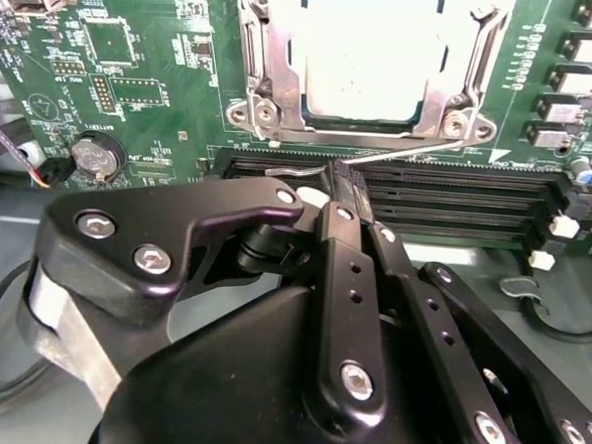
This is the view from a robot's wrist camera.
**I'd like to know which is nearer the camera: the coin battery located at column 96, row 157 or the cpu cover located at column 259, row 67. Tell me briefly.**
The cpu cover, it seems.

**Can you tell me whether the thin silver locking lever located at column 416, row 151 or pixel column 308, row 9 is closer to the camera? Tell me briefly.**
Pixel column 308, row 9, by the look of it.

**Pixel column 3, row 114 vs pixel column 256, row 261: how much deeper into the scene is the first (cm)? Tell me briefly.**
That's about 7.9 cm.

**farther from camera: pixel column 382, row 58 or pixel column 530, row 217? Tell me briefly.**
Pixel column 530, row 217, it's more distant.

